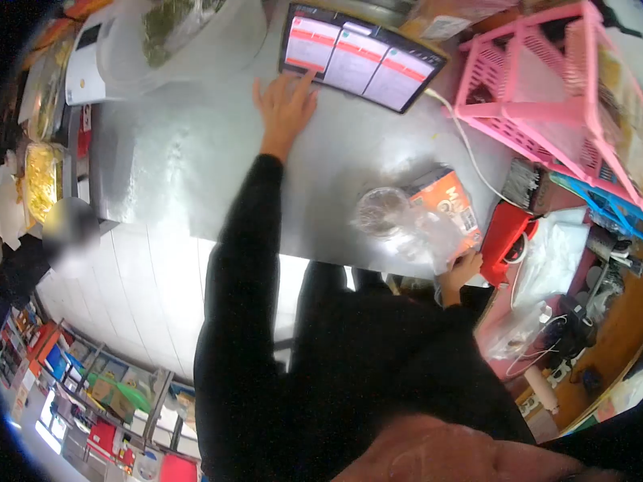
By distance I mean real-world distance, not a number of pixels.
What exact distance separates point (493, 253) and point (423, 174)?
0.268m

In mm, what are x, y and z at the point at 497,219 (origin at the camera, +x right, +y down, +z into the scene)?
(421, -56, 484)

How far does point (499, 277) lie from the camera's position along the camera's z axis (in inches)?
19.10

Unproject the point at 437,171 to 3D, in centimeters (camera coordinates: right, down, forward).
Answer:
(23.7, -14.7, 45.8)

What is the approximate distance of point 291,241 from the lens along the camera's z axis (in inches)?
20.45

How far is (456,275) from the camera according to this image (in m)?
0.511

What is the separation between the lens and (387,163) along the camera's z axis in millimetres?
458

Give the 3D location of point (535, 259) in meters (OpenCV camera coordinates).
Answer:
(0.551, 0.046, 0.463)

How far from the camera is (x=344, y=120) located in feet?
1.391

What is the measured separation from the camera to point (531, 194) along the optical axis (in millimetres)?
460

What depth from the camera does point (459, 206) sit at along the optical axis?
0.420m

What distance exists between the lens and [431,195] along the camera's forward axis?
0.415m

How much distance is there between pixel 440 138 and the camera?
425mm
